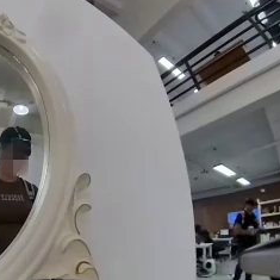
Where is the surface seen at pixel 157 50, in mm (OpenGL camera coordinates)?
(575, 2275, -4945)

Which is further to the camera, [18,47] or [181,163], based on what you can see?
[181,163]

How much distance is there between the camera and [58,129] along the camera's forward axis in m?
0.338

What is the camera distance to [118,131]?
0.591m

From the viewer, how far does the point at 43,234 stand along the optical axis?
22.5 cm

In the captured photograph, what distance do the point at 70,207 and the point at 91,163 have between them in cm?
16.9

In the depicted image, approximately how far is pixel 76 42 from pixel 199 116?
255.8 cm

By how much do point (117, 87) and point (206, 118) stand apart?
2437 mm

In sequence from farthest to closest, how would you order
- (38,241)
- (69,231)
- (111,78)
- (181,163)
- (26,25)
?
(181,163)
(111,78)
(26,25)
(69,231)
(38,241)

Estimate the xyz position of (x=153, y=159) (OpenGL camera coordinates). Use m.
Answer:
(0.047, -0.067, -0.686)

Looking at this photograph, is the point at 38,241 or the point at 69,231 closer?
the point at 38,241

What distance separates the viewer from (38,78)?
14.51 inches

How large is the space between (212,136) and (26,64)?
3.278 meters

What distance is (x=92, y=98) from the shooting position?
56.2 cm

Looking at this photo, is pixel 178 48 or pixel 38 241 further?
pixel 178 48

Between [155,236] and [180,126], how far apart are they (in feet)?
8.789

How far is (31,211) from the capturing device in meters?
0.237

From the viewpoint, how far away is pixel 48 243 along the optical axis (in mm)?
226

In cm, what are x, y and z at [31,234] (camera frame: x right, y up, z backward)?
(-15.5, -14.3, -21.2)

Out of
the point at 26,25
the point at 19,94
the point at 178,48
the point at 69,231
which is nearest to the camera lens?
the point at 69,231

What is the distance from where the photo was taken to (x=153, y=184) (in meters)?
0.627

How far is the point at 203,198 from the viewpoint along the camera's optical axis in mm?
5592

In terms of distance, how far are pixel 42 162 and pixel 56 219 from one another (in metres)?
0.113
